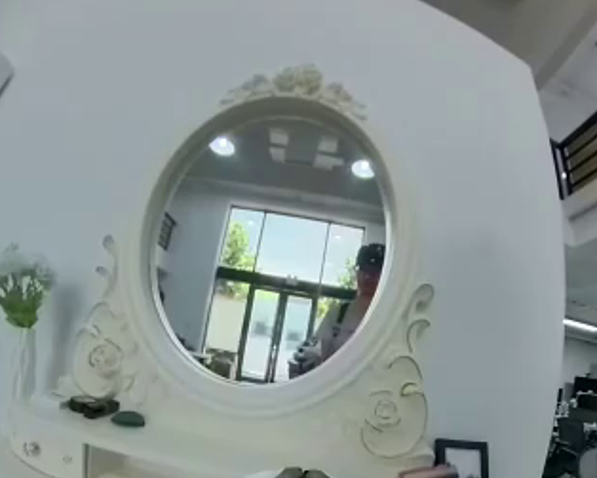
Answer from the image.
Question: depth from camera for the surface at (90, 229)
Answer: approximately 55 cm

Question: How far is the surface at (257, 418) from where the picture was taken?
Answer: approximately 39 cm

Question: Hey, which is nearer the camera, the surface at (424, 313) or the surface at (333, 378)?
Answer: the surface at (333, 378)

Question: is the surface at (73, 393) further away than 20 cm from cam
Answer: yep

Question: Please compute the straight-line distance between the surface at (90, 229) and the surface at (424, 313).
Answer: approximately 69 cm

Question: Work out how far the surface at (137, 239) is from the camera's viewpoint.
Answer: approximately 50 cm

